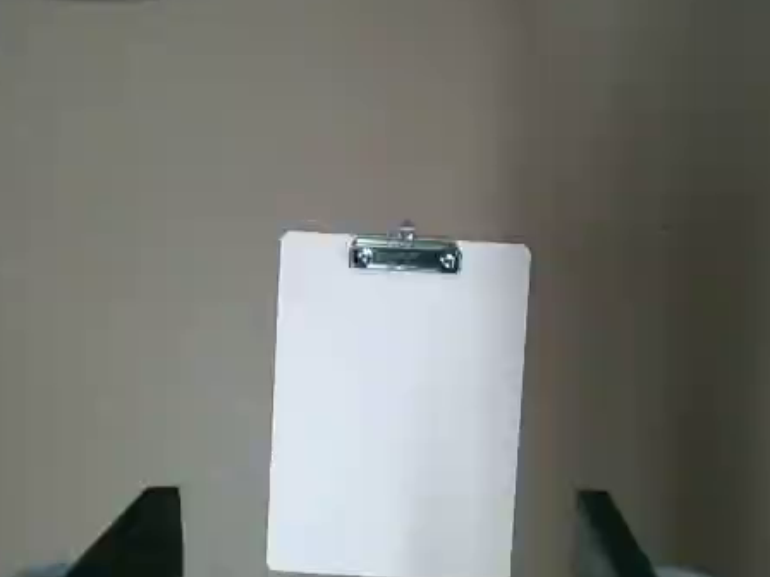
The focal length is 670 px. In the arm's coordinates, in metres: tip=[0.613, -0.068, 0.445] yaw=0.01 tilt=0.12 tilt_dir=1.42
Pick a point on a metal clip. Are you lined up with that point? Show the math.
Metal clip: pixel (397, 249)
Going straight down, the gripper lands at: (406, 337)
Gap right in the image ~ -0.007 m
Gap up in the image ~ 0.079 m
Image right, in the arm's axes = (cos(yaw), sin(yaw)) = (cos(0.01), sin(0.01)) = (1.000, 0.010)
Image up, in the arm's axes = (-sin(yaw), cos(yaw)) = (-0.010, 1.000)
Move = gap right * image right + gap up * image up = -0.007 * (1.000, 0.010) + 0.079 * (-0.010, 1.000) = (-0.008, 0.079) m
Target = tip + move = (0.613, -0.068) + (-0.008, 0.079) = (0.605, 0.011) m
Length of the move = sqrt((-0.008)**2 + 0.079**2) = 0.079 m
Lined up (within 0.02 m)? 0.079 >= 0.02, so no
